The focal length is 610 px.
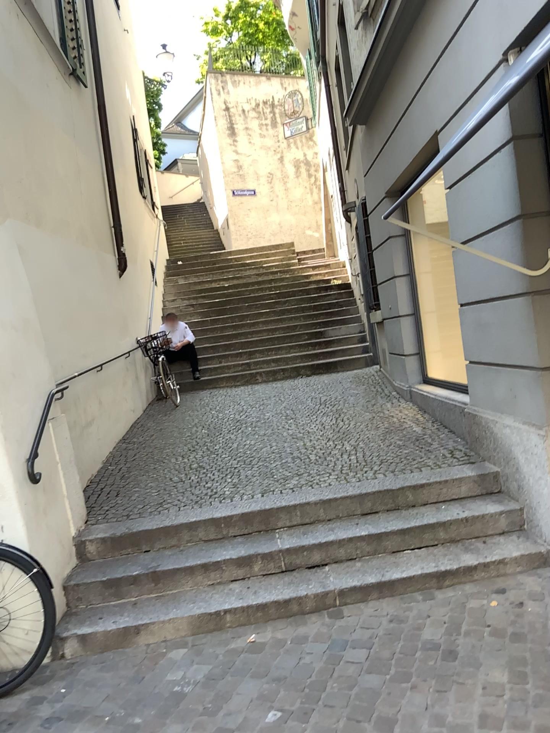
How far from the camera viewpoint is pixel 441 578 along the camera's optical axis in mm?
3324

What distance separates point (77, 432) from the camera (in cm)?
448

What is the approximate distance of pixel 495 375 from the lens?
3756 millimetres

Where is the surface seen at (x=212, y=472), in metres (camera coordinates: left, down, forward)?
(0.49, 0.83, 4.68)

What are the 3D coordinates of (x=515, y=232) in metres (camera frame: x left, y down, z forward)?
(-1.30, -0.72, 3.32)

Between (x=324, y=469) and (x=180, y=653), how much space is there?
1.79 m

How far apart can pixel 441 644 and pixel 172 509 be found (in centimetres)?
191

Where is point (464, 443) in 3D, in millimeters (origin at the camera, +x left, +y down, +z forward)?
(-1401, 592, 4551)

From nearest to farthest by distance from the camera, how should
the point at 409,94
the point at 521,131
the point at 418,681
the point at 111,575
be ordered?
the point at 418,681, the point at 521,131, the point at 111,575, the point at 409,94

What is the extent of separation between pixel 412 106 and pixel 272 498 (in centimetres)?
308

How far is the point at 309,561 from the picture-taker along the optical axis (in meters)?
3.49

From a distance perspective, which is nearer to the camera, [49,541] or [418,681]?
[418,681]

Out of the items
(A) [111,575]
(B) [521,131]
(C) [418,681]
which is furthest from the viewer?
(A) [111,575]

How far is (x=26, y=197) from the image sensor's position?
4375 millimetres

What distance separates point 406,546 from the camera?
3551 mm

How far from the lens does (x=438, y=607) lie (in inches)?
119

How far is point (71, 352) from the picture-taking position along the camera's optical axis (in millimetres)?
4781

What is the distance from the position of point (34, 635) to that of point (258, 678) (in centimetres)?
123

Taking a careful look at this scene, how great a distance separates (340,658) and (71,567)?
1697 millimetres

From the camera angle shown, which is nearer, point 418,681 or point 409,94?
point 418,681

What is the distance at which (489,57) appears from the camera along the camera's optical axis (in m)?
3.19

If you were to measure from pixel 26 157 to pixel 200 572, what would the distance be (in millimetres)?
3219
